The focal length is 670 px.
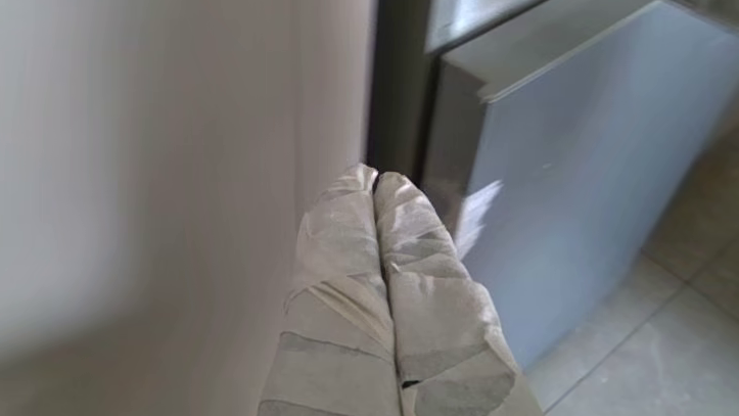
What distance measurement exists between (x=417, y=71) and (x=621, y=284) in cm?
100.1

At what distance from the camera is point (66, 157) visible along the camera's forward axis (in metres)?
0.310

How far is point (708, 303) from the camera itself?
131.5 cm

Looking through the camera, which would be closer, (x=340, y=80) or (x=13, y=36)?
(x=13, y=36)

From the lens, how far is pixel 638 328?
1272 millimetres

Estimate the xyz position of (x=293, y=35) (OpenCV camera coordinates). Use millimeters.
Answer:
(-44, -98, 382)

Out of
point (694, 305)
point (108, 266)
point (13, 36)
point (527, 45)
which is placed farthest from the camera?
point (694, 305)

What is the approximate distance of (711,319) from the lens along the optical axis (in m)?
1.293

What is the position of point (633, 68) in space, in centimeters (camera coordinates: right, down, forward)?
(22.7, -12.0, 59.9)

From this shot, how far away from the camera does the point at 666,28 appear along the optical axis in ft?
1.959

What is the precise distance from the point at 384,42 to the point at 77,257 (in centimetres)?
24.9

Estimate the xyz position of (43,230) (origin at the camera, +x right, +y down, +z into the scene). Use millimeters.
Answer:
(-165, 11, 323)

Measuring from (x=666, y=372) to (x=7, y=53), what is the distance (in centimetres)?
122.6

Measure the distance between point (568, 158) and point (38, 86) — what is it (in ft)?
1.575

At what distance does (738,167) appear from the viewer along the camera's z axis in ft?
5.078

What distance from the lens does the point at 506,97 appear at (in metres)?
0.462

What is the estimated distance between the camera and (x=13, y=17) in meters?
0.256

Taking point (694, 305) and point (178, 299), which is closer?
point (178, 299)

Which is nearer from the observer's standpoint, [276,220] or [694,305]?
[276,220]

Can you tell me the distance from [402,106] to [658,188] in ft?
2.051

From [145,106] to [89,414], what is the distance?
0.231 metres

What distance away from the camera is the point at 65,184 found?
0.319 m

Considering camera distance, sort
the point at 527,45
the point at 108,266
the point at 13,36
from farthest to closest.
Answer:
1. the point at 527,45
2. the point at 108,266
3. the point at 13,36
